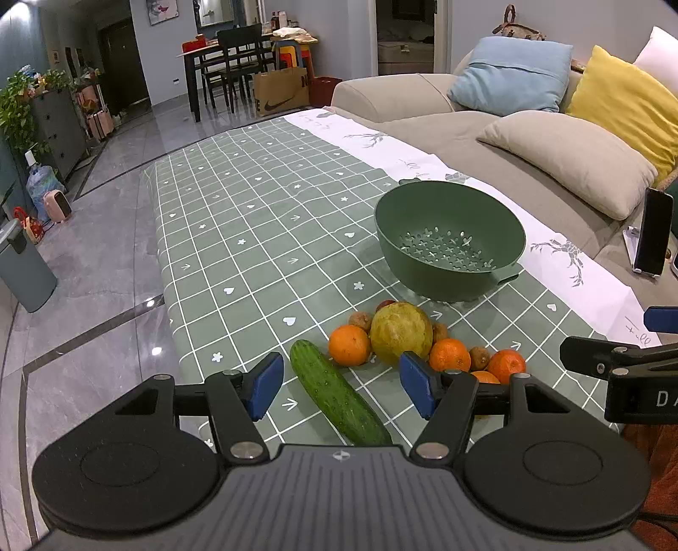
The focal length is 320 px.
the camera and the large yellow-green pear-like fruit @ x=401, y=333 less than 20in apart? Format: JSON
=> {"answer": true}
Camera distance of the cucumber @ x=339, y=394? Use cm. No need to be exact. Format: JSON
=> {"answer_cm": 27}
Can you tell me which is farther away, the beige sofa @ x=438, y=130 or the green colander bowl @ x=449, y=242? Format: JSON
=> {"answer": "beige sofa"}
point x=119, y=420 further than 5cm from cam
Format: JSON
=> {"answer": true}
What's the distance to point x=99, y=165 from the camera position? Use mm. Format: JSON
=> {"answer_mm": 2227}
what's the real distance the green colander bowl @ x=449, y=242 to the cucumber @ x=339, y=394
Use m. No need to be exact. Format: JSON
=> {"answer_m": 0.30}
